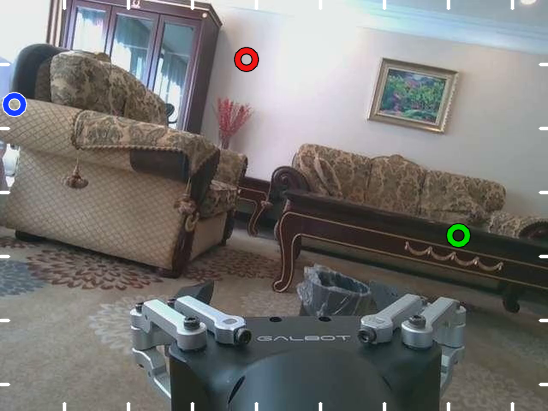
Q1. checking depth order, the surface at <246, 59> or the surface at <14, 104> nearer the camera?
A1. The surface at <14, 104>.

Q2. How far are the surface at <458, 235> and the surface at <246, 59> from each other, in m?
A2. 3.02 m.

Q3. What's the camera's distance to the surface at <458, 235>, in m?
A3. 1.56 m.

